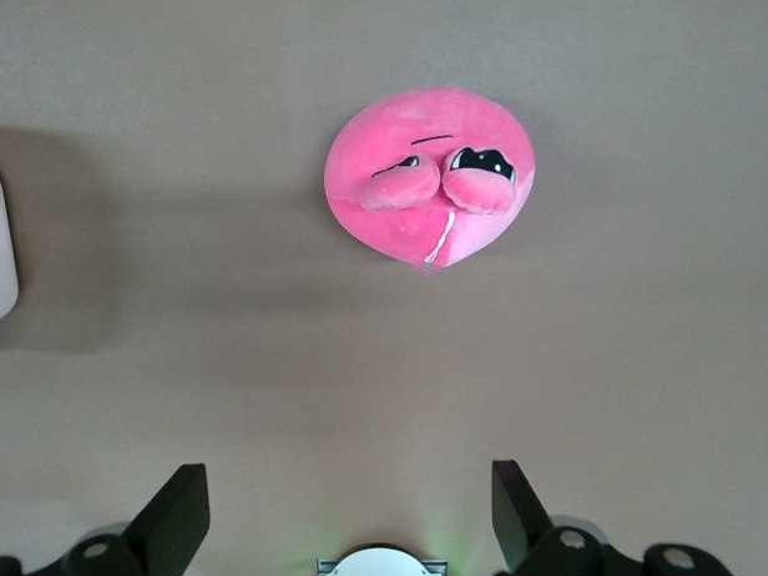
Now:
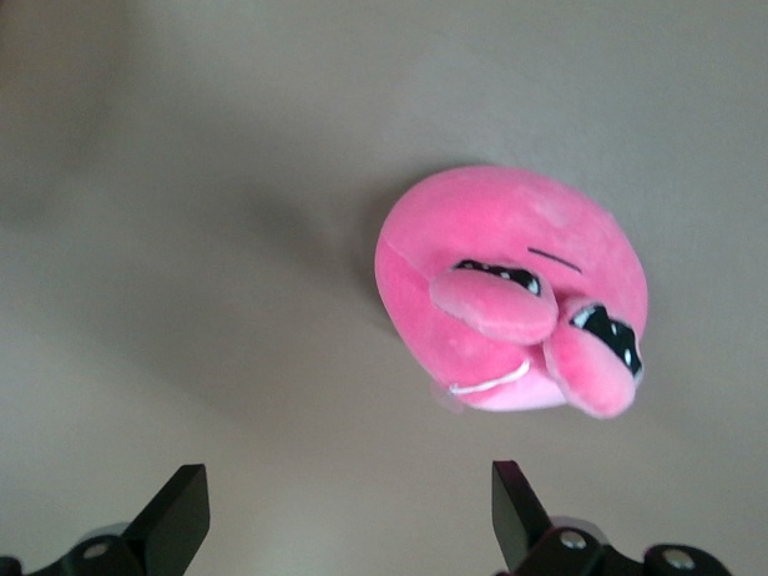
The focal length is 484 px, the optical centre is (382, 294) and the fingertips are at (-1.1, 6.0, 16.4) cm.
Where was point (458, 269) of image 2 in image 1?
[368, 181]
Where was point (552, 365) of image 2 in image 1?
[456, 200]
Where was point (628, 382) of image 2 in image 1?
[503, 180]
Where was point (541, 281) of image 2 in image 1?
[419, 156]
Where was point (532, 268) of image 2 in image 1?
[415, 153]
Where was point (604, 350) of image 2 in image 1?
[477, 172]
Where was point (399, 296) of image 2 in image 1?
[358, 224]
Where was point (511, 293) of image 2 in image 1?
[398, 173]
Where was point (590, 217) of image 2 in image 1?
[441, 99]
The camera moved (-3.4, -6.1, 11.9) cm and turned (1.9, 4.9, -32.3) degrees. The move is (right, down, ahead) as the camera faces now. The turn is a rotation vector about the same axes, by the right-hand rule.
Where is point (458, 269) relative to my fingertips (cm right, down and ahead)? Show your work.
In image 1: (368, 181)
Lens distortion: small
With the camera's turn undone = (368, 181) rotated by (-1.9, -4.9, 32.3) degrees = (387, 196)
Shift in y = 196 − 269 = -73 px
Pixels from centre = 196 − 294 = -98 px
Depth = (focal length × move down − pixels from centre × move ahead) / shift = (484 × (-6.1) − (-98) × 11.9) / (-73) = (-2952.4 − (-1166.2)) / (-73) = -1786.2 / (-73) = 24.5 cm
Right of the camera = (x − centre x) × depth / focal length = (458 − 382) × 24.5 / 484 = 3.8 cm
Down from the camera = (y − centre y) × depth / focal length = (269 − 294) × 24.5 / 484 = -1.3 cm
From the fingertips = (right, down, depth) − fingertips = (3.8, -1.3, 24.5) − (-1.1, 6.0, 16.4) = (4.9, -7.3, 8.1) cm
Would closing now pinch that exact spot? no
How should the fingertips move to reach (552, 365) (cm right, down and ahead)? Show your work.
In image 1: (456, 200)
Lens distortion: small
With the camera's turn undone = (456, 200) rotated by (-1.9, -4.9, 32.3) degrees = (450, 259)
Shift in y = 259 − 365 = -106 px
Pixels from centre = 259 − 294 = -35 px
Depth = (focal length × move down − pixels from centre × move ahead) / shift = (484 × (-6.1) − (-35) × 11.9) / (-106) = (-2952.4 − (-416.5)) / (-106) = -2535.9 / (-106) = 23.9 cm
Right of the camera = (x − centre x) × depth / focal length = (552 − 382) × 23.9 / 484 = 8.4 cm
Down from the camera = (y − centre y) × depth / focal length = (365 − 294) × 23.9 / 484 = 3.5 cm
From the fingertips = (right, down, depth) − fingertips = (8.4, 3.5, 23.9) − (-1.1, 6.0, 16.4) = (9.5, -2.5, 7.5) cm
Would closing now pinch that exact spot? no
